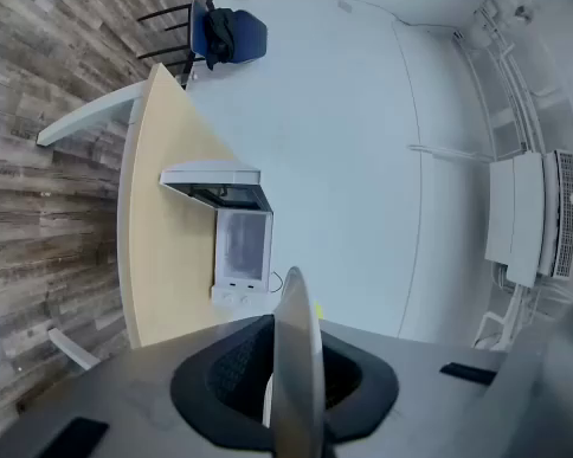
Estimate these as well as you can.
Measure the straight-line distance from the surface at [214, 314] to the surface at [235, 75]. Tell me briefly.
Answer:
Looks like 168.6 cm.
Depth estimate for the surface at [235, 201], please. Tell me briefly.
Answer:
It's about 58.1 cm away.
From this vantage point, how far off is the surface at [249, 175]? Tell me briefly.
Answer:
Somewhere near 33.8 cm.
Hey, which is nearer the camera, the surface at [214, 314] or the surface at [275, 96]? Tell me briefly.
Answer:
Closer: the surface at [214, 314]
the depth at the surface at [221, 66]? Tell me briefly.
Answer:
The depth is 112.8 cm.
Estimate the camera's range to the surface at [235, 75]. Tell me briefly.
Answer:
I'd say 113.7 cm.
